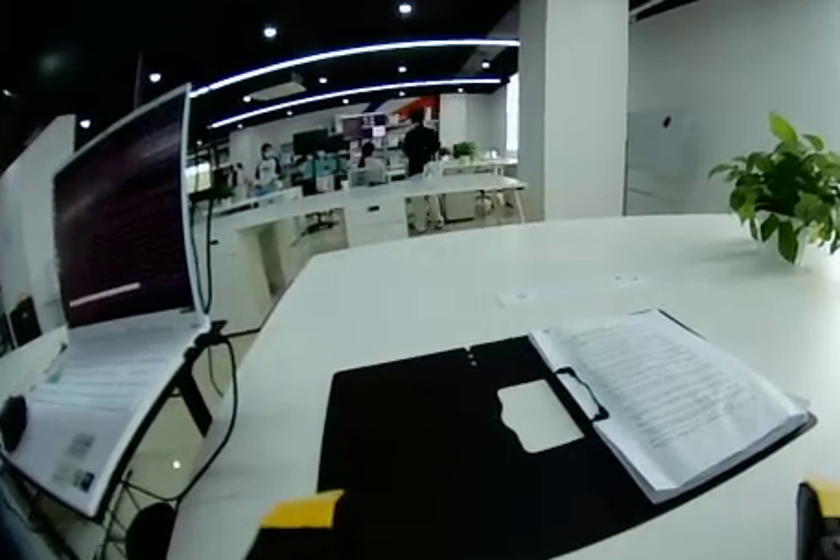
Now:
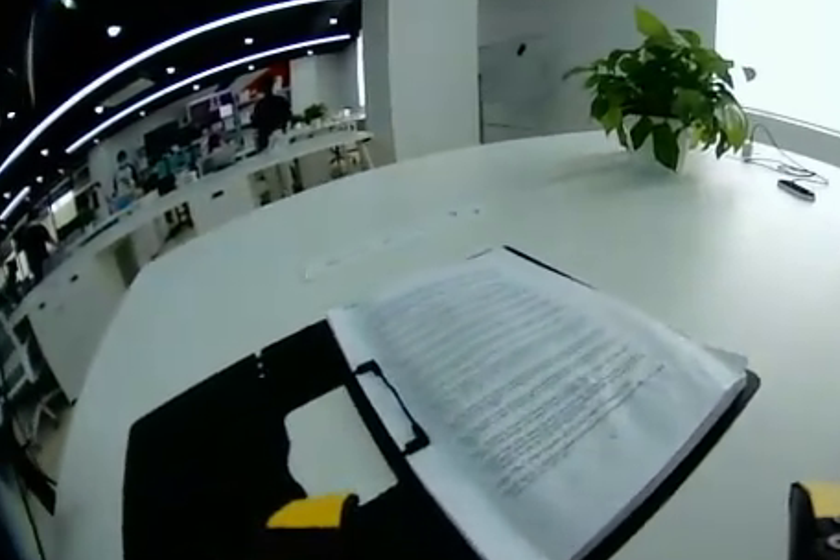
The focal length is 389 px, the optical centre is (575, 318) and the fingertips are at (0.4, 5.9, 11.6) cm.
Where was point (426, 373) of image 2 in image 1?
[609, 379]
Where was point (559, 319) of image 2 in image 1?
[695, 362]
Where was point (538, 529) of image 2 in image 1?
[671, 466]
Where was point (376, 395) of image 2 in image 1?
[573, 387]
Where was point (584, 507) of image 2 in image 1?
[699, 459]
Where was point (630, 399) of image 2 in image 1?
[732, 411]
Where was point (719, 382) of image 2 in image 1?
[787, 411]
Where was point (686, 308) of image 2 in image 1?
[779, 368]
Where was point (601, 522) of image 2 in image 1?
[705, 466]
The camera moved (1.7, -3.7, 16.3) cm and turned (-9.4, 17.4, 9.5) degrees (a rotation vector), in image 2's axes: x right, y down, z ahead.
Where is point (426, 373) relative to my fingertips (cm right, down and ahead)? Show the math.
Same point in image 1: (609, 379)
Lens distortion: too large to triangulate
Depth ≈ 25.4 cm
Right of the camera ≈ -10.3 cm
Down from the camera ≈ 3.8 cm
From the fingertips = (right, down, depth) − fingertips = (-10.3, 3.8, 25.4) − (0.4, 5.9, 11.6) = (-10.7, -2.1, 13.8) cm
Between the fingers? no
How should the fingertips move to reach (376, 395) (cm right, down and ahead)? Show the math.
Same point in image 1: (573, 387)
Lens distortion: too large to triangulate
Depth ≈ 23.5 cm
Right of the camera ≈ -13.5 cm
Down from the camera ≈ 5.2 cm
From the fingertips = (right, down, depth) − fingertips = (-13.5, 5.2, 23.5) − (0.4, 5.9, 11.6) = (-13.9, -0.7, 11.9) cm
Between the fingers? no
